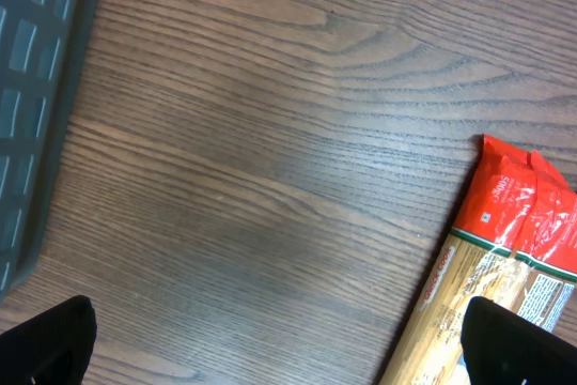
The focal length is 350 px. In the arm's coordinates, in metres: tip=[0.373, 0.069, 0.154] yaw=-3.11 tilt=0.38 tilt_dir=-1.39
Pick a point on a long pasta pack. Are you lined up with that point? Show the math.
Long pasta pack: at (525, 231)
Where the gripper would land: (286, 222)
Error right in the picture ≈ 0.152 m
Error up in the picture ≈ 0.001 m
Picture right, in the arm's axes = (cos(yaw), sin(yaw)) = (cos(-3.11), sin(-3.11)) = (-1.000, -0.032)
Picture up, in the arm's axes = (-sin(yaw), cos(yaw)) = (0.032, -1.000)
Move = error right · picture right + error up · picture up = 0.152 · (-1.000, -0.032) + 0.001 · (0.032, -1.000) = (-0.152, -0.006) m
New position = tip + move = (0.373, 0.069) + (-0.152, -0.006) = (0.221, 0.063) m
Distance to move = √((-0.152)² + (-0.006)²) = 0.152 m
Lined up (within 0.02 m)? 0.152 ≥ 0.02, so no
